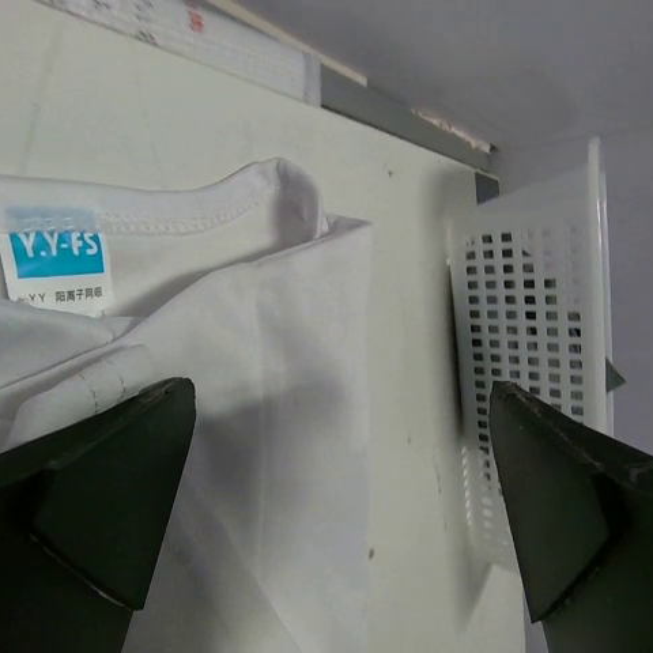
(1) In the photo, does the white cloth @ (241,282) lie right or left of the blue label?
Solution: right
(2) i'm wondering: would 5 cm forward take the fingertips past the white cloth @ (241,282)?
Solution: yep
